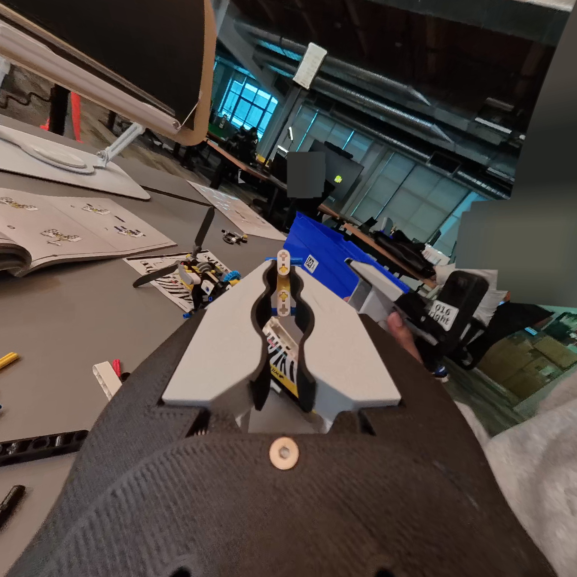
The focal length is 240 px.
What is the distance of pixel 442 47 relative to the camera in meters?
3.164

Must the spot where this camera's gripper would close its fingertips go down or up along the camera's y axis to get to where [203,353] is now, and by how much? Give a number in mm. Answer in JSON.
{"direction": "down", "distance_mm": 35}

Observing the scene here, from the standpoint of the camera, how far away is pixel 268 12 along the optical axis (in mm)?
4745

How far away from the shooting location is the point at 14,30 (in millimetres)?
229

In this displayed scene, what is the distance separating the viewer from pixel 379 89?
14.451 ft

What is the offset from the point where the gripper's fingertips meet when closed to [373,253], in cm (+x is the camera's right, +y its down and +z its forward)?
(61.6, -24.0, 160.3)

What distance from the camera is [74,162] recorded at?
38.4cm

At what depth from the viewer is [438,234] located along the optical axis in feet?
15.594

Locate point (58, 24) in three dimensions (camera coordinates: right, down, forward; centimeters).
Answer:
(-24.4, -28.0, 25.6)

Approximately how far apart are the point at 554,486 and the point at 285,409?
0.236 meters

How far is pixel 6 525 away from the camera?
0.333ft

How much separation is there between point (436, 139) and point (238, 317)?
19.707 feet

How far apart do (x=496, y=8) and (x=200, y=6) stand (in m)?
2.798

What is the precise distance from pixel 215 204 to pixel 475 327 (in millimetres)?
1898

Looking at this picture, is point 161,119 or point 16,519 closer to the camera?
point 16,519

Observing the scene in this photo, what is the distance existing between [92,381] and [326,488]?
0.597 ft

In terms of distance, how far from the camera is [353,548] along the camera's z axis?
0.127ft

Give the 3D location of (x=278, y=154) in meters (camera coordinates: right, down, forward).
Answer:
(-0.156, -2.075, 3.761)

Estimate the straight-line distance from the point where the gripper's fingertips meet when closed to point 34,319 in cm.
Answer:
18.7

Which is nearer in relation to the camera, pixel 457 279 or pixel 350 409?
pixel 350 409

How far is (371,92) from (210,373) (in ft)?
21.067

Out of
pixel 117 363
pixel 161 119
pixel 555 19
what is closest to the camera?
pixel 117 363

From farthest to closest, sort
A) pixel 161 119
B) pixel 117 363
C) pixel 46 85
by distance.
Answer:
1. pixel 46 85
2. pixel 161 119
3. pixel 117 363

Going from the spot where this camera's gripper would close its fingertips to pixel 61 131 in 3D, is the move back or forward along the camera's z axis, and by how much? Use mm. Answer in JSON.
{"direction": "forward", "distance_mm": 1317}

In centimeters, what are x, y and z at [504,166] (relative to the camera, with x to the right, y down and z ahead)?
(363.6, -205.0, 408.2)

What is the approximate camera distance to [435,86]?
151.49 inches

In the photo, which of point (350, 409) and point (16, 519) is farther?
point (16, 519)
